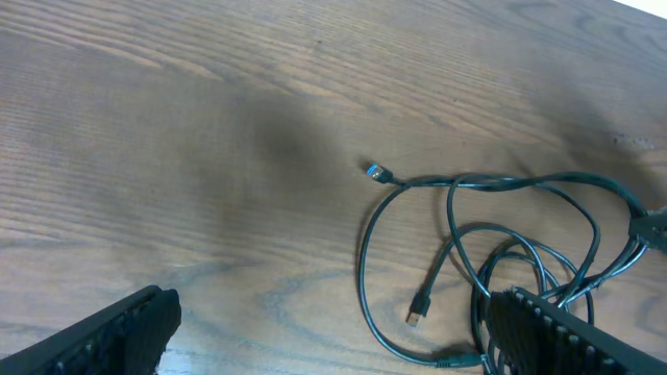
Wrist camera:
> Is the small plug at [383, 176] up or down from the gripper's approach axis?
down
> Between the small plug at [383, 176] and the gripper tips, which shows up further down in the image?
the gripper tips
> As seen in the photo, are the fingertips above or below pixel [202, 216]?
below
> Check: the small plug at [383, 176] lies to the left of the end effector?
nope
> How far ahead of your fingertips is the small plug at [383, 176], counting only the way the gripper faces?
about 27.0 centimetres
